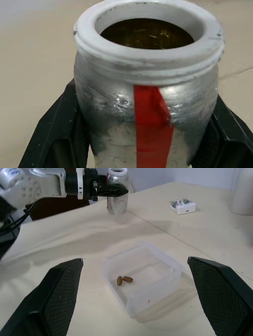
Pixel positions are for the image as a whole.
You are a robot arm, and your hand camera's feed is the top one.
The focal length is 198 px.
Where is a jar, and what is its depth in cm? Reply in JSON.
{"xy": [148, 91], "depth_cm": 5.3}
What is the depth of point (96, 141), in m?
0.065
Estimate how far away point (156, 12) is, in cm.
6.7
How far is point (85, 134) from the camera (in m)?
0.071
